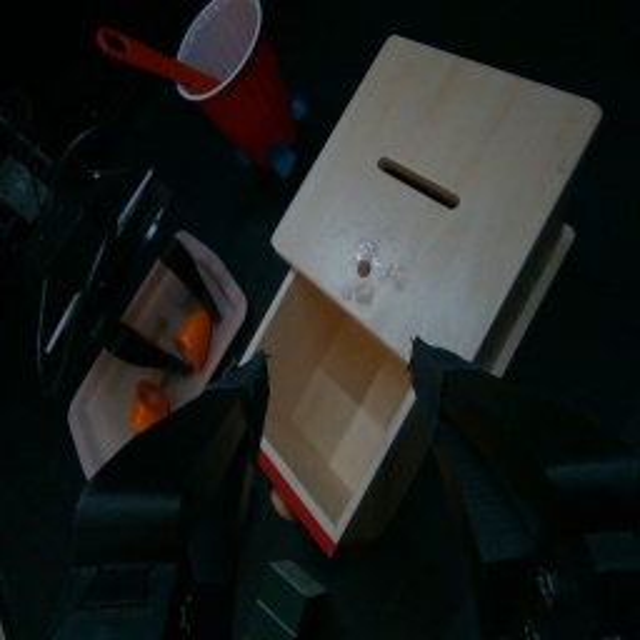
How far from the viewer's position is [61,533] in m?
0.448

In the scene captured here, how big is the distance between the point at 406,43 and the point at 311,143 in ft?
0.636

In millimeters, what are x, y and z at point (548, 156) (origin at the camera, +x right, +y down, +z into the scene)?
(129, -69, 221)

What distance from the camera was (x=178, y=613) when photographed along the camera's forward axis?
0.070 metres

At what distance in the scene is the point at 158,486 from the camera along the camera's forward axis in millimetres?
74

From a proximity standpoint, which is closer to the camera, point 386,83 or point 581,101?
point 581,101

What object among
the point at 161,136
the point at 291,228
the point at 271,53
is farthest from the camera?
the point at 161,136

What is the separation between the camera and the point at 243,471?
0.117 metres

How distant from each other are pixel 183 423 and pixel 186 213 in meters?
0.468

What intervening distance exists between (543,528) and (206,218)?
0.486 m

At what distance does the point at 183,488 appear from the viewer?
0.073 m

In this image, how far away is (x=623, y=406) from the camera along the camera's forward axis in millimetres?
265

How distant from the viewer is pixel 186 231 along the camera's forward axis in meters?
0.512

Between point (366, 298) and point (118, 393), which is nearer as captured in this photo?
point (366, 298)

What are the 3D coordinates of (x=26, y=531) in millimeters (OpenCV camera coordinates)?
(-361, 195, 474)

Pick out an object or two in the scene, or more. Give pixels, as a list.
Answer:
- red cup (231, 76)

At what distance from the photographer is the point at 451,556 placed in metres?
0.281

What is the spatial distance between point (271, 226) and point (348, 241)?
0.211m
